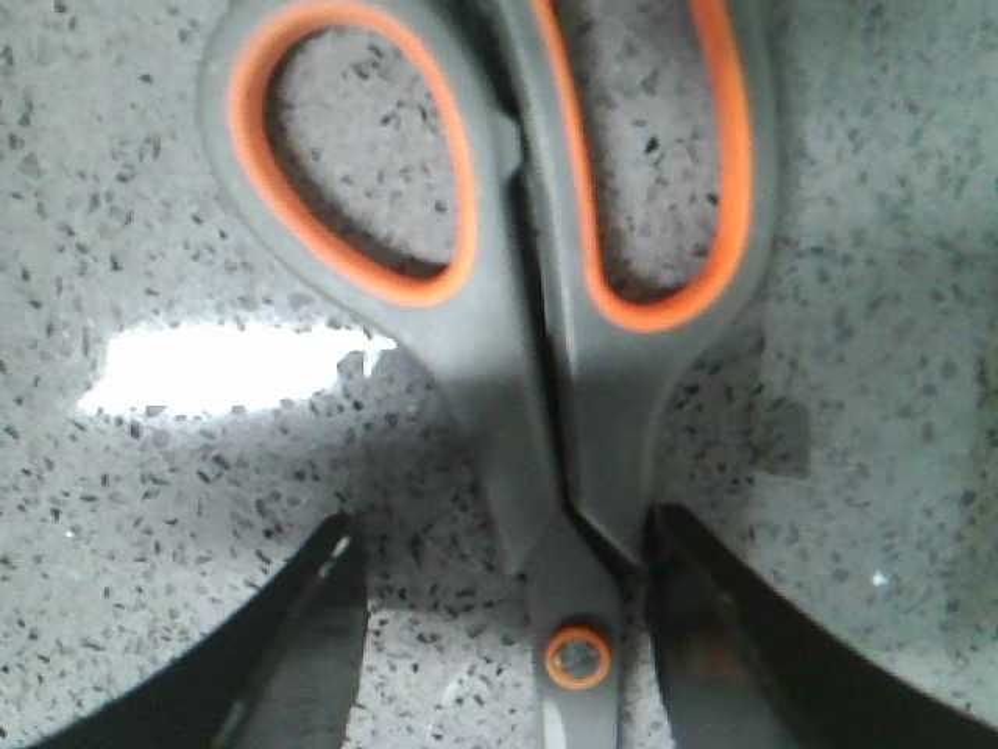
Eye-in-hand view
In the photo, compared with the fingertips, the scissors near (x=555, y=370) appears higher.
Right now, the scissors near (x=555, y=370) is 3.1cm from the gripper tips.
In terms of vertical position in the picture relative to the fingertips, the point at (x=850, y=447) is further up.
